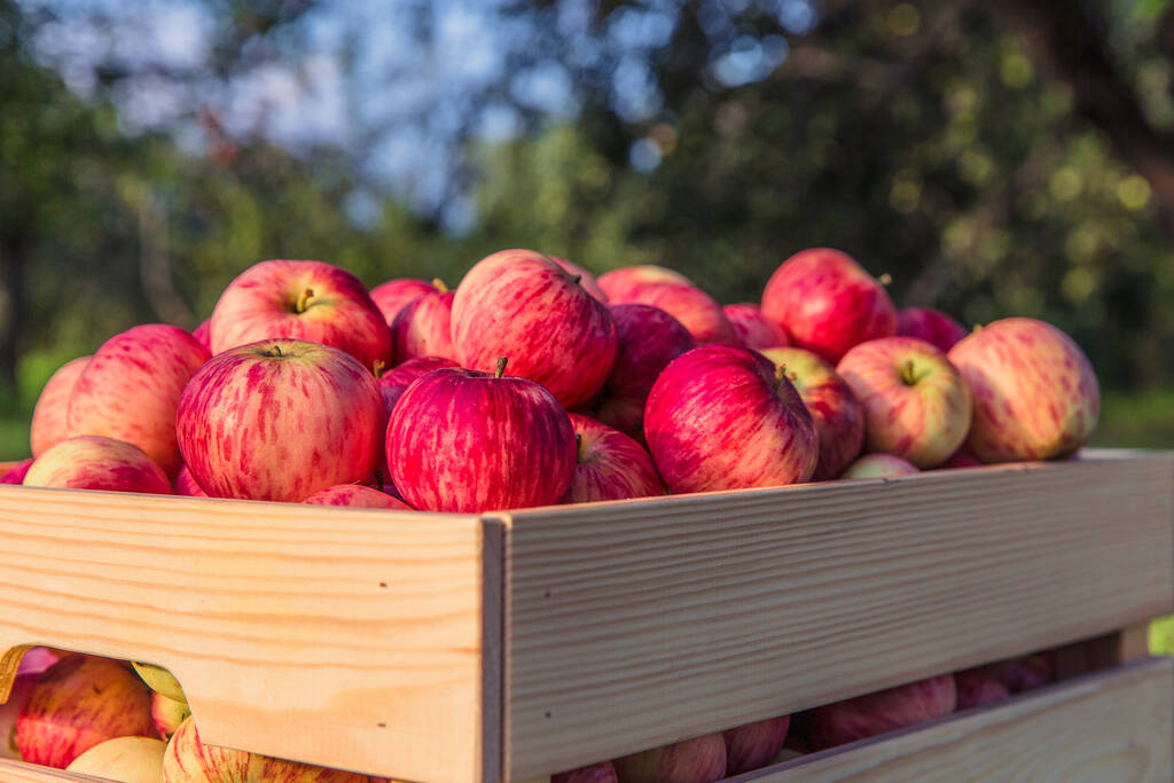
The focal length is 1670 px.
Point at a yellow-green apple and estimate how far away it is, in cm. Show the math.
Location: (280, 421)
Edges: (179, 430), (383, 410)
Span in the image = sqrt((383 - 179)^2 + (430 - 410)^2) = 205 px
True span: about 7.4 cm
Depth = focal length * true span / span in the image = 1670 * 7.4 / 205 = 60.3 cm
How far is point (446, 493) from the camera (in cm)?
56.6
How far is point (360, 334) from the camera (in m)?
0.707
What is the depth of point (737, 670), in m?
0.570
